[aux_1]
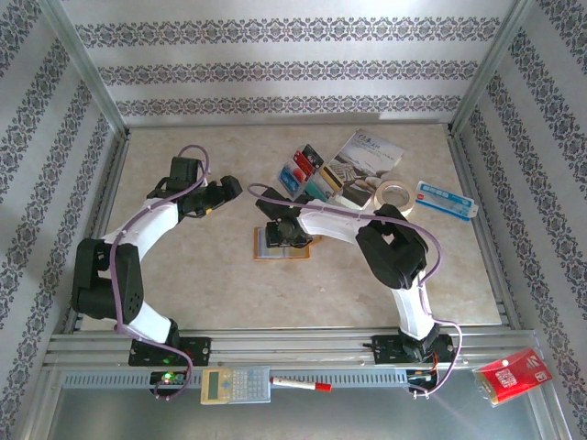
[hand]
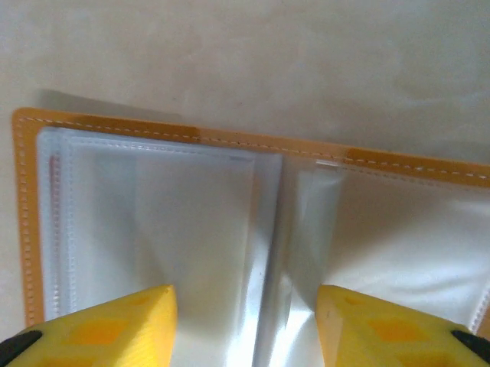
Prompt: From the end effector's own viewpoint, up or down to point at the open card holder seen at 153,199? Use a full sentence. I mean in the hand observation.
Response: In the wrist camera image, pointing straight at the open card holder seen at 153,199 requires the gripper to move up.

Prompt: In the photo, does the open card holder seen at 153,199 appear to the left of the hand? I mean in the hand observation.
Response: Yes

